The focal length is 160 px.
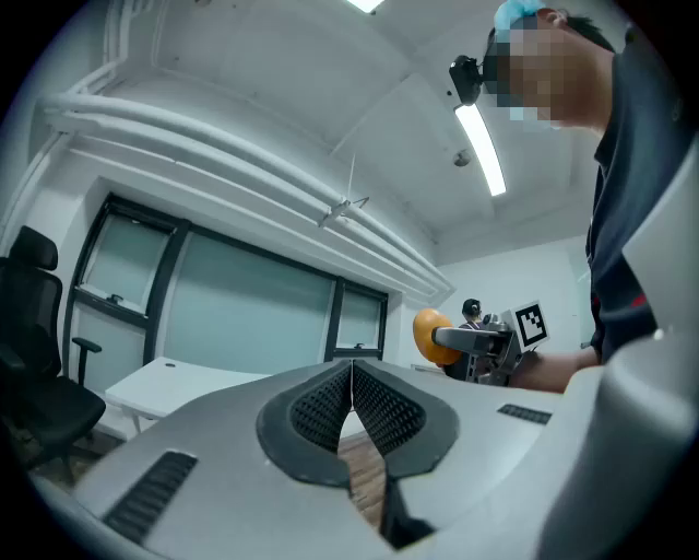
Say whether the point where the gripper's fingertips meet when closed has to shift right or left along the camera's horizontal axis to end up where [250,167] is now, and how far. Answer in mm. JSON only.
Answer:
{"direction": "left", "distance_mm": 715}

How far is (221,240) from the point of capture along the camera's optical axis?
1.295 metres

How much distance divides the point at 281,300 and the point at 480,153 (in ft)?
8.644

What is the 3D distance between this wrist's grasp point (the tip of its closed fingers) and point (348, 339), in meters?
2.172

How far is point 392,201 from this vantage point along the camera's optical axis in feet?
8.252

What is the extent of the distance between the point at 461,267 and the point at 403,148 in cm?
229.0

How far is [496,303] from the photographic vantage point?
2.152 m

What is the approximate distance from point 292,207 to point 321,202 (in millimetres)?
242

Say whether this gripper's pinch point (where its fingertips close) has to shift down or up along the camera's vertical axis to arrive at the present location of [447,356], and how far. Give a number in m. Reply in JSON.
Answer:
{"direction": "down", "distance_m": 0.064}

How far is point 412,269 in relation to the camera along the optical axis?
2152 mm

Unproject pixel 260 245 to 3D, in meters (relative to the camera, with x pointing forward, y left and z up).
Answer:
(1.461, 0.881, 0.325)

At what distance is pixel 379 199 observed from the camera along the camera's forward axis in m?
2.289

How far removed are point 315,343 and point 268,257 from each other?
43.24 inches

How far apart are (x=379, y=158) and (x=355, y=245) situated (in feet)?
4.396

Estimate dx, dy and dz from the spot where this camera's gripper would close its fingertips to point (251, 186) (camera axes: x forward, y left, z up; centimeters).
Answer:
(88.9, 73.3, 72.8)

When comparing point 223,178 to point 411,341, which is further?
point 411,341

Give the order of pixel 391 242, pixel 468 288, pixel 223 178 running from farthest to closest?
pixel 468 288 > pixel 391 242 > pixel 223 178

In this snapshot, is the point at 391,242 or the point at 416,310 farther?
the point at 416,310

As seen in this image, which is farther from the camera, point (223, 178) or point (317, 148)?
point (317, 148)

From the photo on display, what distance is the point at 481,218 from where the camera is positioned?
8.672ft

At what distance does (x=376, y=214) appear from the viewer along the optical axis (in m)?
2.174

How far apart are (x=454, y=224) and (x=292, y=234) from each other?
10.358 feet

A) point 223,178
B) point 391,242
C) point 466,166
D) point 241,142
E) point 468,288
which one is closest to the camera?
point 241,142

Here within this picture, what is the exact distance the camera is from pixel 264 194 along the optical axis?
1077 millimetres

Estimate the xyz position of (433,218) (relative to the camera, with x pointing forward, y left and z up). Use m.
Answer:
(2.923, -1.593, 1.191)

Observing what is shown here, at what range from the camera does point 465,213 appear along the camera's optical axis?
264.1 cm

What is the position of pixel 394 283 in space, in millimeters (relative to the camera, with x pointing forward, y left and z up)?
(2376, -638, -71)
